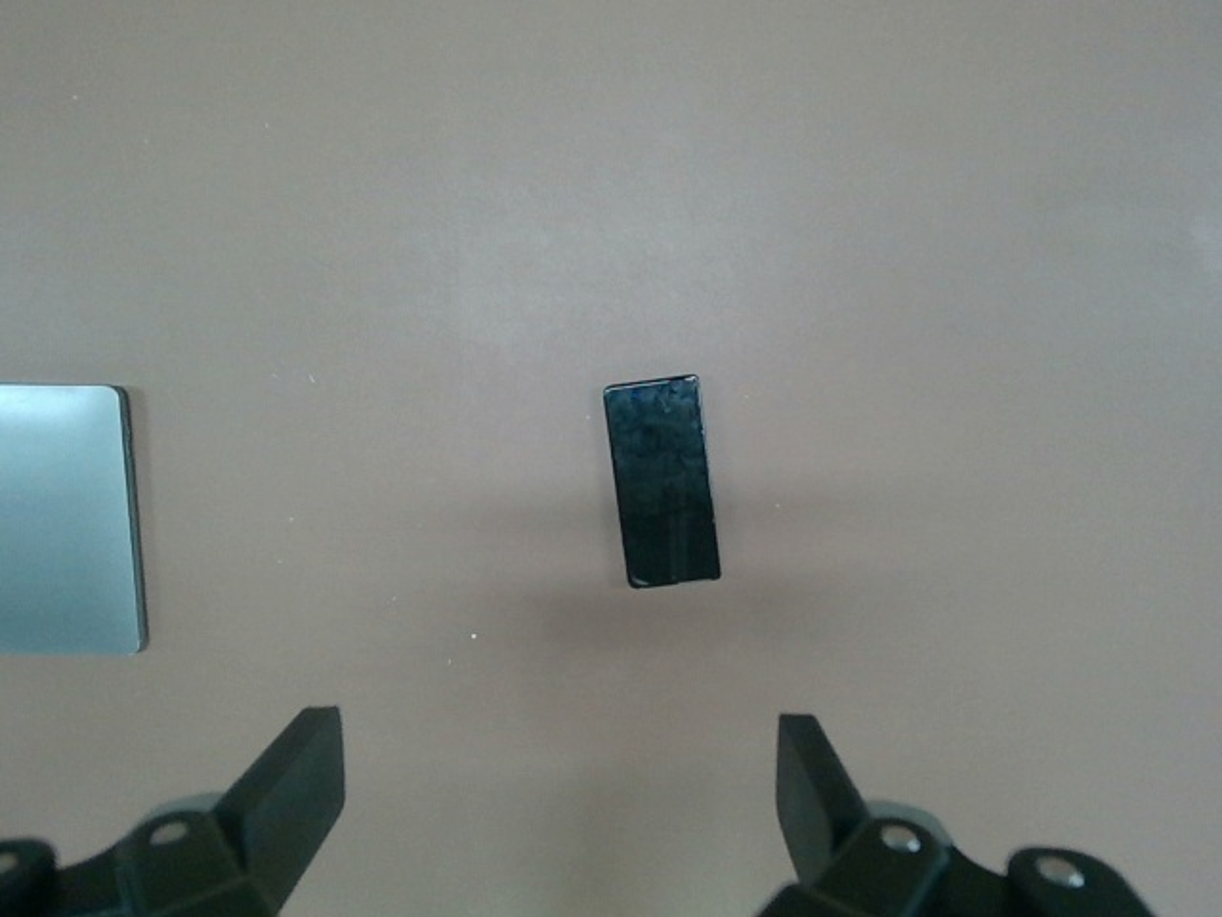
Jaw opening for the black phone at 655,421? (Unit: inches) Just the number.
2.8
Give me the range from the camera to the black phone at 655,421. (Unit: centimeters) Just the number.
55.3
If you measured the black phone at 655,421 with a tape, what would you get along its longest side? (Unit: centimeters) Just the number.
15.5
